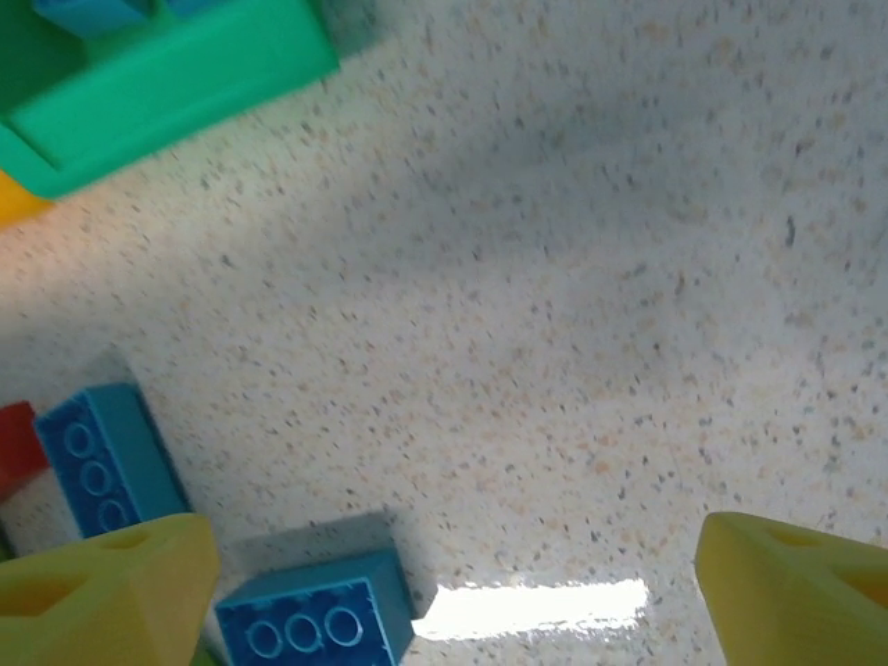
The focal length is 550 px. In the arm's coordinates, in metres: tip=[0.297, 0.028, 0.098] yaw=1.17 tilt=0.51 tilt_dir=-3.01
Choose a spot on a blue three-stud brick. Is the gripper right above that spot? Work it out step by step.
Blue three-stud brick: pixel (317, 625)
Going straight down, the gripper lands at: (526, 435)
Offset right in the image ~ -0.068 m
Offset up in the image ~ -0.065 m
Image right, in the arm's axes = (cos(yaw), sin(yaw)) = (cos(1.17), sin(1.17)) = (0.390, 0.921)
Image up, in the arm's axes = (-sin(yaw), cos(yaw)) = (-0.921, 0.390)
Move = offset right * image right + offset up * image up = -0.068 * (0.390, 0.921) + (-0.065) * (-0.921, 0.390) = (0.033, -0.088) m
Goal = tip + move = (0.297, 0.028) + (0.033, -0.088) = (0.330, -0.060) m
Length of the move = sqrt(0.033**2 + (-0.088)**2) = 0.094 m
Lined up (within 0.02 m)? 0.094 >= 0.02, so no
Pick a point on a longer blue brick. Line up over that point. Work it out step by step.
Longer blue brick: pixel (111, 451)
Going straight down, the gripper lands at: (526, 435)
Offset right in the image ~ -0.151 m
Offset up in the image ~ -0.010 m
Image right, in the arm's axes = (cos(yaw), sin(yaw)) = (cos(1.17), sin(1.17)) = (0.390, 0.921)
Image up, in the arm's axes = (-sin(yaw), cos(yaw)) = (-0.921, 0.390)
Move = offset right * image right + offset up * image up = -0.151 * (0.390, 0.921) + (-0.010) * (-0.921, 0.390) = (-0.050, -0.143) m
Goal = tip + move = (0.297, 0.028) + (-0.050, -0.143) = (0.247, -0.115) m
Length of the move = sqrt((-0.050)**2 + (-0.143)**2) = 0.151 m
Lined up already (within 0.02 m)? 0.151 >= 0.02, so no
